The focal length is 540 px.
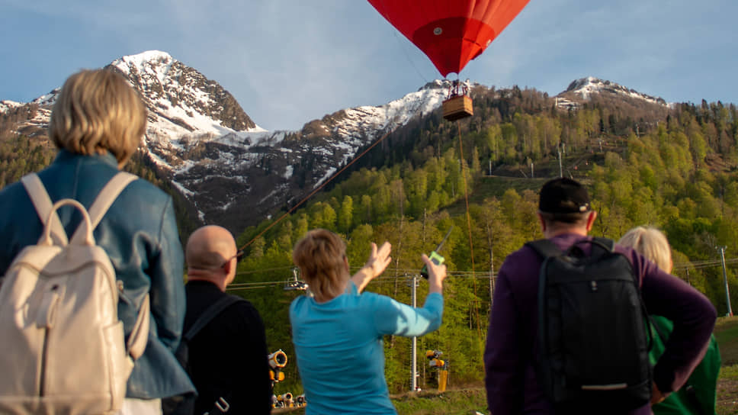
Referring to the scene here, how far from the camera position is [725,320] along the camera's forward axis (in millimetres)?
35344

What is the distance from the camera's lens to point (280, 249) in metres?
65.1

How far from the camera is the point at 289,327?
3762 cm

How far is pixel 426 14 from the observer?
44.1ft

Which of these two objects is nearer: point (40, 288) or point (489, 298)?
point (40, 288)

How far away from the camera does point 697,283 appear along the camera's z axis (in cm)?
5012

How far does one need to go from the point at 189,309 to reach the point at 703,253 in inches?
2644

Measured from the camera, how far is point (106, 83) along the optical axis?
195 centimetres

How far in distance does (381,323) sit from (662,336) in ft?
4.40

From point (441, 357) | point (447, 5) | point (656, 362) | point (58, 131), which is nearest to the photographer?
point (58, 131)

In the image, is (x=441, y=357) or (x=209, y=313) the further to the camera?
(x=441, y=357)

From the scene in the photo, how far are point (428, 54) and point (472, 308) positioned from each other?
30.2 meters

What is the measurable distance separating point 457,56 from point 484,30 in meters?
0.91

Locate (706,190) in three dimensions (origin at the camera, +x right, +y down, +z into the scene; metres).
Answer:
(46.78, -2.38, 74.44)

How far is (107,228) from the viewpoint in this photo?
1721 millimetres

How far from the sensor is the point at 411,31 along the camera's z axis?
47.2 ft

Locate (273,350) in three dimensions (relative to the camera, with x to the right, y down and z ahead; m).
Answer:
(-6.59, 9.85, 37.00)

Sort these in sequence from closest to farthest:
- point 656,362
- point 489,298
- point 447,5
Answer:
1. point 656,362
2. point 447,5
3. point 489,298

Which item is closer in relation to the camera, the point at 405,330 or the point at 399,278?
the point at 405,330

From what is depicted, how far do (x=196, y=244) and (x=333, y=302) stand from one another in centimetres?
76

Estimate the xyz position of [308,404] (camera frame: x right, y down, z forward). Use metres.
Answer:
(-0.32, 1.04, 2.84)

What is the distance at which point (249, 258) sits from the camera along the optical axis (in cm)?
6191

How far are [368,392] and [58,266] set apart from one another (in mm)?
1586
